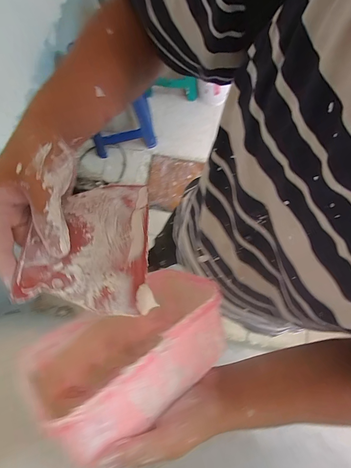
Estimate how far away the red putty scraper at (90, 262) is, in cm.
24.3
